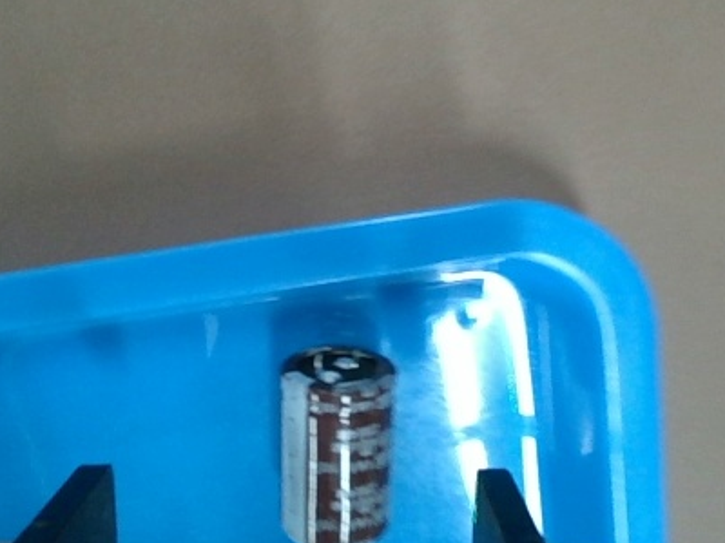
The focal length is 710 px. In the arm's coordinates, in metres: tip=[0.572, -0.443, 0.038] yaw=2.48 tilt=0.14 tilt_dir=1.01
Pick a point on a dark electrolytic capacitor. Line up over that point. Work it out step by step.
Dark electrolytic capacitor: at (338, 388)
Spot straight below the gripper: (295, 482)
Offset right in the image ≈ 0.011 m
Offset up in the image ≈ 0.026 m
Image right, in the arm's axes = (cos(yaw), sin(yaw)) = (cos(2.48), sin(2.48)) = (-0.789, 0.614)
Image up, in the arm's axes = (-sin(yaw), cos(yaw)) = (-0.614, -0.789)
Move = offset right × image right + offset up × image up = 0.011 × (-0.789, 0.614) + 0.026 × (-0.614, -0.789) = (-0.025, -0.014) m
Target = tip + move = (0.572, -0.443) + (-0.025, -0.014) = (0.547, -0.457) m
Length of the move = √((-0.025)² + (-0.014)²) = 0.029 m
Lined up before moving (within 0.02 m)? 0.029 ≥ 0.02, so no
